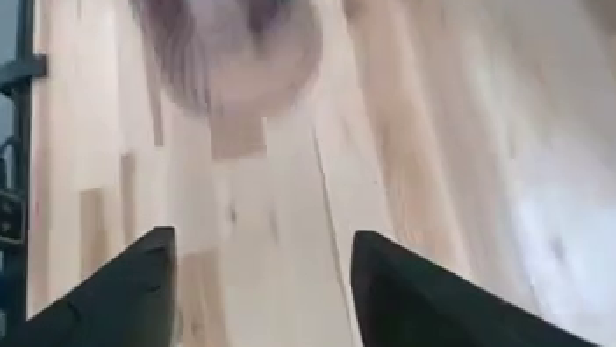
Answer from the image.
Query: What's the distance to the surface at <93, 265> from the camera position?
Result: Roughly 470mm.
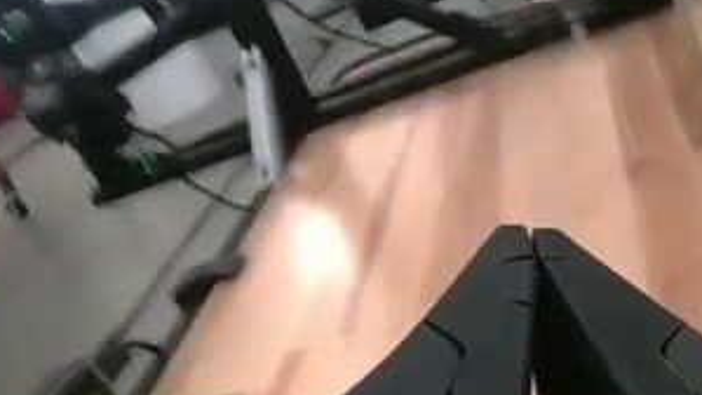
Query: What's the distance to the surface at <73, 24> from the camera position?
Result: Roughly 844mm.
